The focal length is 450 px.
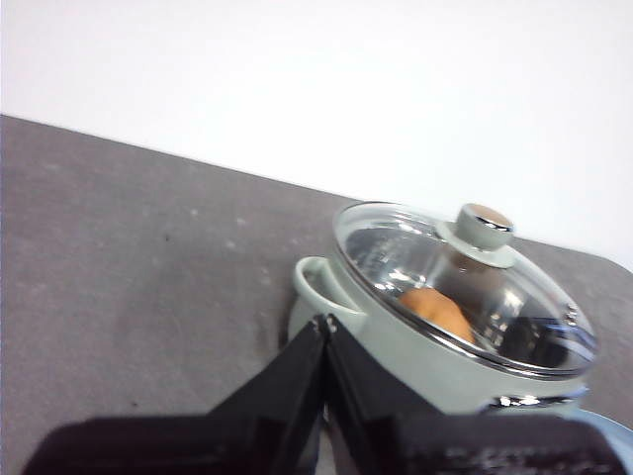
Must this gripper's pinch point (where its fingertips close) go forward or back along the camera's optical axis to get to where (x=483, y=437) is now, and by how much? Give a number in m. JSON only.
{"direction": "back", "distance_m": 0.079}

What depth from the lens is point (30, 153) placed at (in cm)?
61.5

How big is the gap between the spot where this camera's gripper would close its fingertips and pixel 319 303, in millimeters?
179

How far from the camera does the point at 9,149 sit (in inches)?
23.82

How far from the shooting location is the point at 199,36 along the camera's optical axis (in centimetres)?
69.3

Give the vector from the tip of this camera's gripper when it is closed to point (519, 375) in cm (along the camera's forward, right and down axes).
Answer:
(15.5, 12.5, 6.1)

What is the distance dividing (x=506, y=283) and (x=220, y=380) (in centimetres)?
29.3

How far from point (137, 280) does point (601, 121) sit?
903 millimetres

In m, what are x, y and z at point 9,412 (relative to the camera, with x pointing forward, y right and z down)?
(0.295, -0.207, 0.115)

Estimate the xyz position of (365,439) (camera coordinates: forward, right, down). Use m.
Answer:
(0.072, 0.007, 0.032)

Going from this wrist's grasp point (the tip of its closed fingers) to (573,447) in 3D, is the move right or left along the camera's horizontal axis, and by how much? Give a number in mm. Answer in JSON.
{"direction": "right", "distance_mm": 29}

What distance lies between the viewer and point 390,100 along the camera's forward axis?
80.2cm

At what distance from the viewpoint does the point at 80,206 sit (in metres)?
0.54

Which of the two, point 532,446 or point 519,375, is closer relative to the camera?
point 532,446

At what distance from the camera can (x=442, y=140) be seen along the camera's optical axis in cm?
85.9

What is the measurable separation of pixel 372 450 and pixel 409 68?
79.4 cm

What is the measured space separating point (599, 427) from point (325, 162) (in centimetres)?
58.3

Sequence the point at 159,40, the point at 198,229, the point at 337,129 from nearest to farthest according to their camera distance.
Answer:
1. the point at 198,229
2. the point at 159,40
3. the point at 337,129

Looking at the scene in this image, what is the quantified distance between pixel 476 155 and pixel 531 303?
0.51 meters

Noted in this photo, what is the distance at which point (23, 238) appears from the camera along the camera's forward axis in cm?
45.4

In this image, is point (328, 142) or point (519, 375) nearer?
point (519, 375)

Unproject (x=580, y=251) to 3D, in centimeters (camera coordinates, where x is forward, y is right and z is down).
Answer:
(103.2, 58.6, 3.1)

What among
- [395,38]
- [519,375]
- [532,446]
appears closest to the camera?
[532,446]

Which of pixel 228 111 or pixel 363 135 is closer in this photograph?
pixel 228 111

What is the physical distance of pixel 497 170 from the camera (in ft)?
3.00

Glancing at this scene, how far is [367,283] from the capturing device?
318 millimetres

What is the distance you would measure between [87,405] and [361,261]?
0.25 meters
